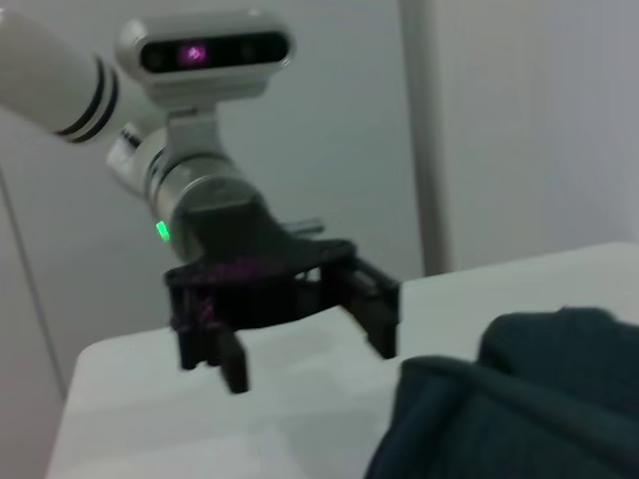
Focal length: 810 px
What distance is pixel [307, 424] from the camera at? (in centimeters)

It's 59.4 centimeters away.

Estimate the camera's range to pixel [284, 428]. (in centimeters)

That's 59.1 centimeters.

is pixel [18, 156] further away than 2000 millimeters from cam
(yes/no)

No.

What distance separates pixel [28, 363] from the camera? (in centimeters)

I'd say 137.7 centimeters.

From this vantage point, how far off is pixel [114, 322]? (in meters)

About 1.354 meters.

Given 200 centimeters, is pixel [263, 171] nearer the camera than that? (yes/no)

Yes.

